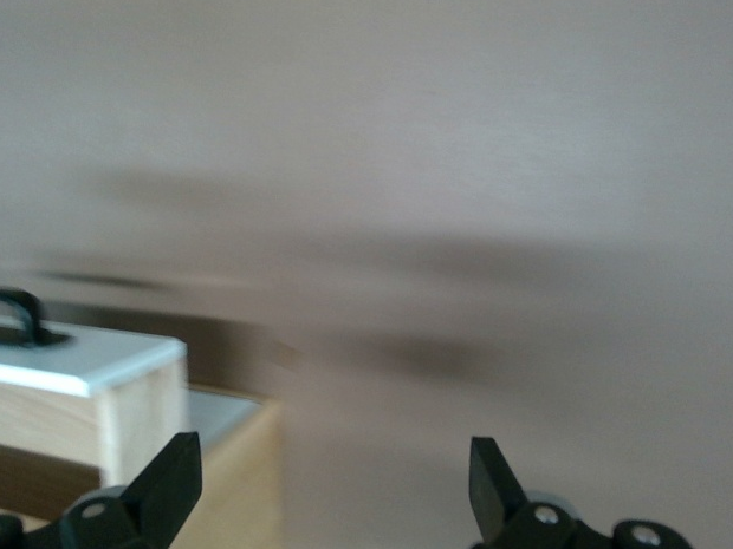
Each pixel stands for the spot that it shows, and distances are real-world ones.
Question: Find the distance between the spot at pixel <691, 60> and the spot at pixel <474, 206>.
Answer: 0.167 metres

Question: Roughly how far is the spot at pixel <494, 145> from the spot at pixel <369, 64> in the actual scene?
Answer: 0.117 metres

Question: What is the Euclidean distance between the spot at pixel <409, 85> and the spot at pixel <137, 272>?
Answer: 0.315 metres

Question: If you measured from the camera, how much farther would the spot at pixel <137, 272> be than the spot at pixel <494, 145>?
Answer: 0.112 metres

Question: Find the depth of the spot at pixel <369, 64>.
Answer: 0.358 metres

